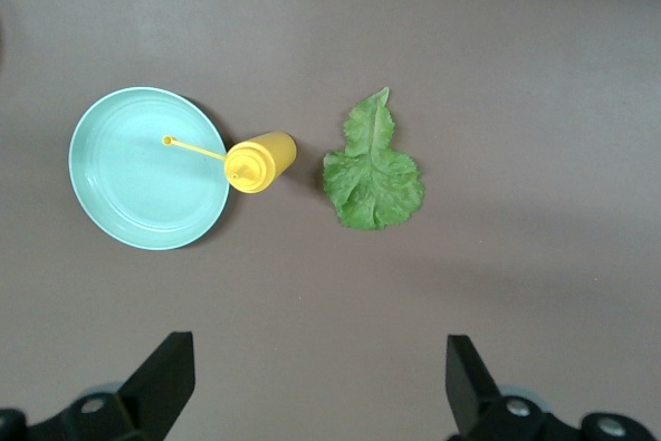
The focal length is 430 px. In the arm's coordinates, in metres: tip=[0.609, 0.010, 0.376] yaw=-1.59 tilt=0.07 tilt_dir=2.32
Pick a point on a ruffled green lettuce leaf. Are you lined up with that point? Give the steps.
Ruffled green lettuce leaf: pixel (374, 171)
Where the gripper would land: (355, 187)
Offset right in the image ≈ 0.024 m
Offset up in the image ≈ 0.019 m
Image right, in the arm's axes = (cos(yaw), sin(yaw)) = (cos(-1.59), sin(-1.59)) = (-0.019, -1.000)
Image up, in the arm's axes = (-sin(yaw), cos(yaw)) = (1.000, -0.019)
Move = offset right * image right + offset up * image up = 0.024 * (-0.019, -1.000) + 0.019 * (1.000, -0.019) = (0.019, -0.024) m
Goal = tip + move = (0.609, 0.010) + (0.019, -0.024) = (0.628, -0.014) m
Distance to move = sqrt(0.019^2 + (-0.024)^2) = 0.031 m
Lined up (within 0.02 m)? 0.031 >= 0.02, so no
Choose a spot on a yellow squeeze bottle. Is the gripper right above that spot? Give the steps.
Yellow squeeze bottle: pixel (257, 161)
Where the gripper would land: (355, 187)
Offset right in the image ≈ -0.082 m
Offset up in the image ≈ 0.046 m
Image right, in the arm's axes = (cos(yaw), sin(yaw)) = (cos(-1.59), sin(-1.59)) = (-0.019, -1.000)
Image up, in the arm's axes = (-sin(yaw), cos(yaw)) = (1.000, -0.019)
Move = offset right * image right + offset up * image up = -0.082 * (-0.019, -1.000) + 0.046 * (1.000, -0.019) = (0.048, 0.081) m
Goal = tip + move = (0.609, 0.010) + (0.048, 0.081) = (0.657, 0.091) m
Distance to move = sqrt(0.048^2 + 0.081^2) = 0.094 m
Lined up (within 0.02 m)? 0.094 >= 0.02, so no
